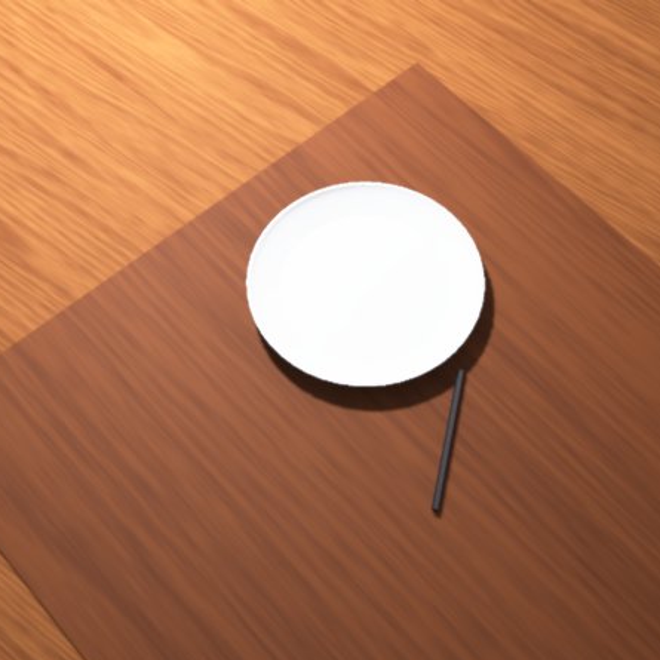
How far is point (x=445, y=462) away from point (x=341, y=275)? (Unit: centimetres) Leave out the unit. 13.1
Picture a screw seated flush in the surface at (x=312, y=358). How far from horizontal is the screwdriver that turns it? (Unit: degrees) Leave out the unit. 66
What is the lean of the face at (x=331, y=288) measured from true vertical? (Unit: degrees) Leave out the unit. 90
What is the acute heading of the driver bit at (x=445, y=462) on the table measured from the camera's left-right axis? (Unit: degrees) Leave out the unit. 78
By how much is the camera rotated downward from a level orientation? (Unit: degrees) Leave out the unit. 61
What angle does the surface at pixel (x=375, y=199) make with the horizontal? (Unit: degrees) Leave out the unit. 27
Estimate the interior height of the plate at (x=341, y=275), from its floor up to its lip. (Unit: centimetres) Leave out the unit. 0.9
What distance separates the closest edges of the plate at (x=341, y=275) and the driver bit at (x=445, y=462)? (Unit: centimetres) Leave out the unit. 1.1
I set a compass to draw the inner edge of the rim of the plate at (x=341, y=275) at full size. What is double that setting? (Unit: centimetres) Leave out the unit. 13.4
